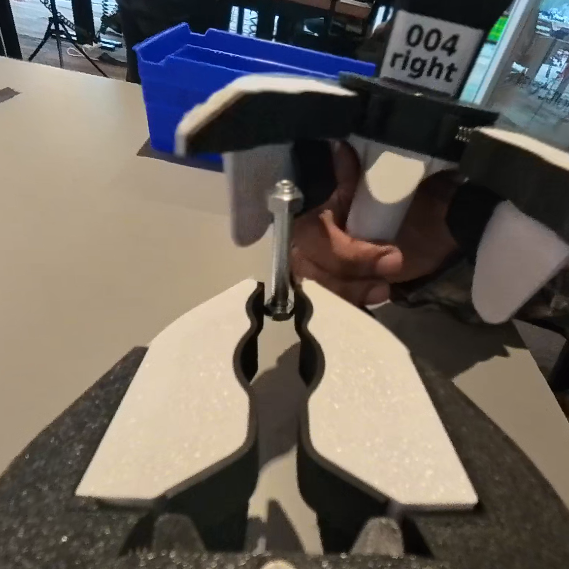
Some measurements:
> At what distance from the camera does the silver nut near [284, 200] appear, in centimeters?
11
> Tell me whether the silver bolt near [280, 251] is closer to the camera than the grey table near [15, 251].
yes
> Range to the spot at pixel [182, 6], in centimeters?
137
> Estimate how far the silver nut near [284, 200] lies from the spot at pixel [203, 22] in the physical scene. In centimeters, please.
159
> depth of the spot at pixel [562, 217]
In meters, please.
0.11
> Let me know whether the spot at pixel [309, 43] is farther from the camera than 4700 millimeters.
no
